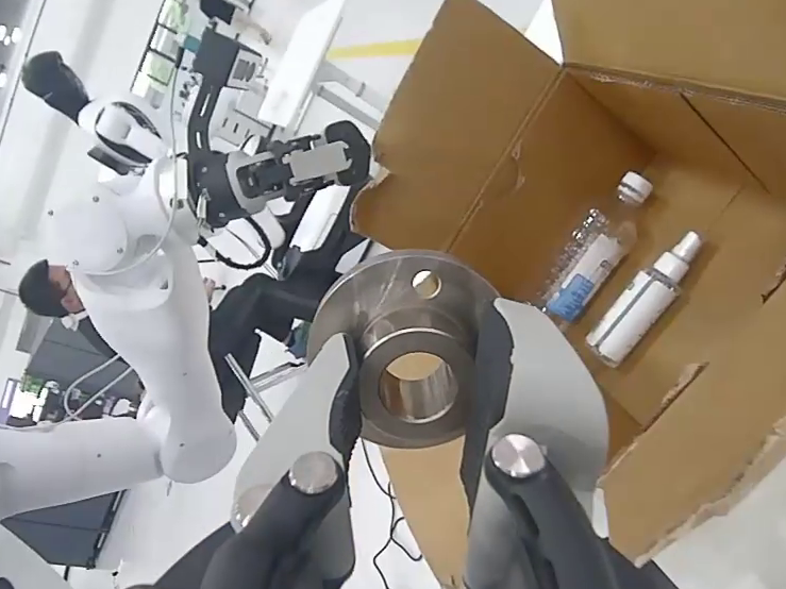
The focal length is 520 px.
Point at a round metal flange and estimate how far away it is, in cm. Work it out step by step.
Location: (410, 308)
Opposite edges: (372, 441), (418, 251)
Apparent size = sqrt((418 - 372)^2 + (441 - 251)^2) = 195 px
True size ≈ 5.0 cm
Distance from the camera = focal length * true size / apparent size = 520 * 5.0 / 195 = 13.3 cm
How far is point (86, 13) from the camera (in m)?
5.581
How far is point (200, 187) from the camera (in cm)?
43.1
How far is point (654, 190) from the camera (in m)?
0.527
